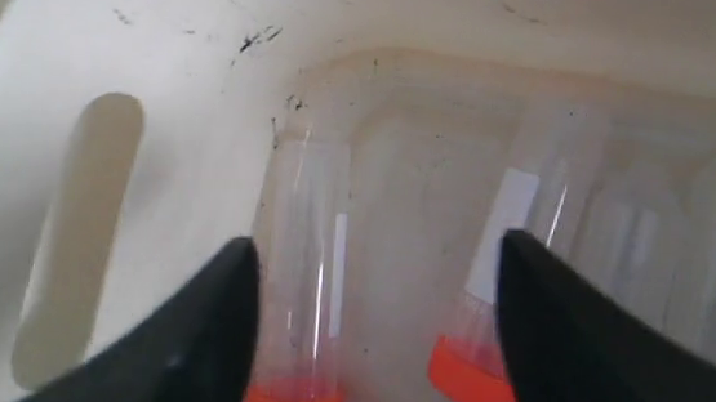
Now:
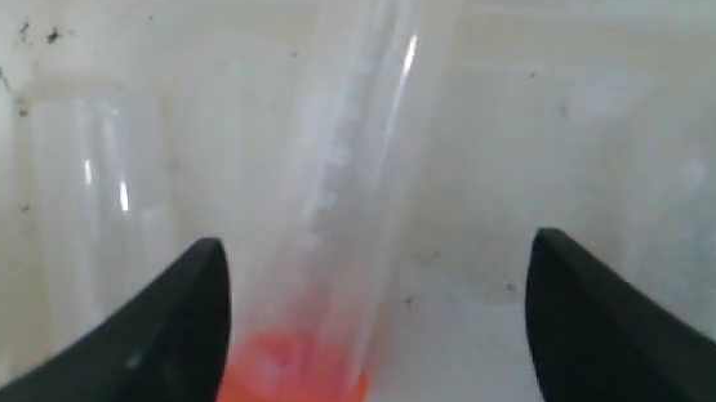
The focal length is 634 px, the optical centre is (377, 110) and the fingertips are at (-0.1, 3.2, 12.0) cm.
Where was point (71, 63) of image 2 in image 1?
[303, 123]
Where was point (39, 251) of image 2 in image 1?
[265, 233]
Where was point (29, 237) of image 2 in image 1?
[261, 223]
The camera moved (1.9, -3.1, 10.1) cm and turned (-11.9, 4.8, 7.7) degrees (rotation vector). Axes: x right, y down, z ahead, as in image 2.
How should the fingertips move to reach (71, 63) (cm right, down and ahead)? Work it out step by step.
Match in image 1: (303, 123)
Lens distortion: small
Corrected for the turn = (303, 123) rotated by (11.9, -4.8, -7.7) degrees = (240, 3)
Disparity in x = 240 − 71 = 169 px
Pixels from centre = 240 − 377 = -137 px
Depth = (focal length × move right − pixels from centre × move ahead) ÷ disparity = (634 × 1.9 − (-137) × 10.1) ÷ 169 = (1204.6 − (-1383.7)) ÷ 169 = 2588.3 ÷ 169 = 15.3 cm
Right of the camera = (x − centre x) × depth ÷ focal length = (71 − 377) × 15.3 ÷ 634 = -7.4 cm
Down from the camera = (y − centre y) × depth ÷ focal length = (63 − 110) × 15.3 ÷ 634 = -1.1 cm
Offset = (right, down, depth) − fingertips = (-7.4, -1.1, 15.3) − (-0.1, 3.2, 12.0) = (-7.3, -4.3, 3.3) cm
Between the fingers? no
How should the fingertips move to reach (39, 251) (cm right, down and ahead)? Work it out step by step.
Match in image 1: (265, 233)
Lens distortion: small
Corrected for the turn = (265, 233) rotated by (11.9, -4.8, -7.7) degrees = (221, 118)
Disparity in x = 221 − 39 = 182 px
Pixels from centre = 221 − 377 = -156 px
Depth = (focal length × move right − pixels from centre × move ahead) ÷ disparity = (634 × 1.9 − (-156) × 10.1) ÷ 182 = (1204.6 − (-1575.6)) ÷ 182 = 2780.2 ÷ 182 = 15.3 cm
Right of the camera = (x − centre x) × depth ÷ focal length = (39 − 377) × 15.3 ÷ 634 = -8.2 cm
Down from the camera = (y − centre y) × depth ÷ focal length = (251 − 110) × 15.3 ÷ 634 = 3.4 cm
Offset = (right, down, depth) − fingertips = (-8.2, 3.4, 15.3) − (-0.1, 3.2, 12.0) = (-8.1, 0.2, 3.3) cm
Between the fingers? no
